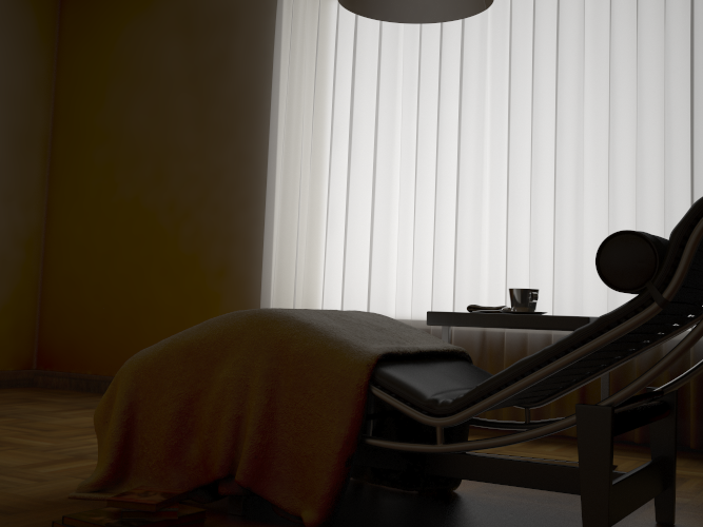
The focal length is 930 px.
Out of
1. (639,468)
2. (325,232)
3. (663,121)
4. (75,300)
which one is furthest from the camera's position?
(75,300)

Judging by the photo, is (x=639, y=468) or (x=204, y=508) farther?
(x=204, y=508)

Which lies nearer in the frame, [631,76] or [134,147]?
[631,76]

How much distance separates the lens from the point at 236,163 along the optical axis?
15.9ft

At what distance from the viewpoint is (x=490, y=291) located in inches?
158

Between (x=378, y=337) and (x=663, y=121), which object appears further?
(x=663, y=121)

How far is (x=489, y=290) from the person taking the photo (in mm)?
4017

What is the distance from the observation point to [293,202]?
4.58 metres

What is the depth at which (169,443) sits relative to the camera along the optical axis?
246 centimetres

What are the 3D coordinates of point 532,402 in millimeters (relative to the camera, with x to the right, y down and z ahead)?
(490, 373, 2546)

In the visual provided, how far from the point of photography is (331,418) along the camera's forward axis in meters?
2.19

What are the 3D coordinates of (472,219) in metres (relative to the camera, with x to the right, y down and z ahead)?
(0.53, -0.19, 4.06)

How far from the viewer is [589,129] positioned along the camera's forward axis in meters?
3.85

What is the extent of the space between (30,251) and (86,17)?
1438 millimetres

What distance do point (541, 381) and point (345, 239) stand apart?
7.45 feet

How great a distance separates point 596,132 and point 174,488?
7.85ft

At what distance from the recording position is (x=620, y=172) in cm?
376

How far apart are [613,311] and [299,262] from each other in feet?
8.85

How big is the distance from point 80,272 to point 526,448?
9.54 ft

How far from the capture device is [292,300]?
457 cm

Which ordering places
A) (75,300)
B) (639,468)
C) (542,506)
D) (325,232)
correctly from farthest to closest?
(75,300) → (325,232) → (542,506) → (639,468)

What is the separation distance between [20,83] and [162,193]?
3.81 feet

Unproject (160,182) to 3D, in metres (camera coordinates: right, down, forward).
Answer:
(-1.06, -0.45, 5.12)
